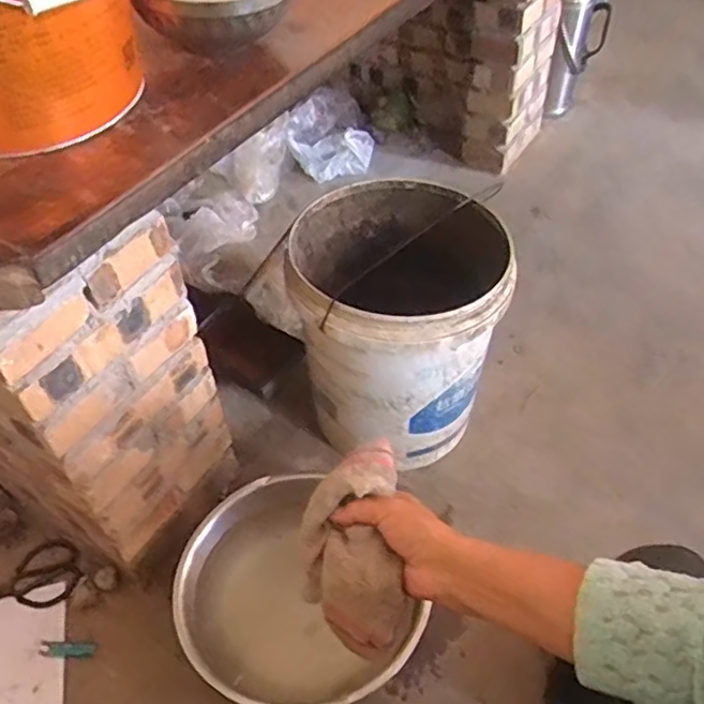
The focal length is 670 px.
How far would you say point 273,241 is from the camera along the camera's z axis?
157.8cm

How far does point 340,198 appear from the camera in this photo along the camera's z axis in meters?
0.998

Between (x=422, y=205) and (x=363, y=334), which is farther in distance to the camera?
(x=422, y=205)

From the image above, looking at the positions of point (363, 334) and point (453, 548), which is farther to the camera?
point (363, 334)

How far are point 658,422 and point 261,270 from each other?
79.7 cm

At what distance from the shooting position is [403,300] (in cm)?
109.7

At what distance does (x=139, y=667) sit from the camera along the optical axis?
33.57 inches

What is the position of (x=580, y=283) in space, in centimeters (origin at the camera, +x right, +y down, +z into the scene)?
(45.6, -13.7, 135.7)

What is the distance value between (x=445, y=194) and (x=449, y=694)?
67.3 centimetres

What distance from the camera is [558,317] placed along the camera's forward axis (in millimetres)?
1292

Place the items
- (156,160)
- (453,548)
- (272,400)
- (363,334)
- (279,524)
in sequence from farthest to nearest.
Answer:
(272,400), (279,524), (363,334), (156,160), (453,548)

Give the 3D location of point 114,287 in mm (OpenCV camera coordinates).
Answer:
(-248, -67, 697)

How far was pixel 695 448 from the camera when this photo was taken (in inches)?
47.07

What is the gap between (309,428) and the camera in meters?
1.123

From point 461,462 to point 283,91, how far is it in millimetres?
615

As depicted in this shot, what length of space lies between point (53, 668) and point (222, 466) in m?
0.340

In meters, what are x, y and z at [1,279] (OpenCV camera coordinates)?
(-0.265, -0.055, 0.504)

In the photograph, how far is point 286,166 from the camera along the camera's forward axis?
1.617 meters

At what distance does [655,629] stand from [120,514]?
2.054ft

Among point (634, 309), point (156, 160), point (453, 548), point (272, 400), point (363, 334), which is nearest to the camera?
point (453, 548)

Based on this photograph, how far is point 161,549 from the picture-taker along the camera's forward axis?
93.9cm

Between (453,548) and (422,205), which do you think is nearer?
(453,548)

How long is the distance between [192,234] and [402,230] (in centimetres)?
46.9
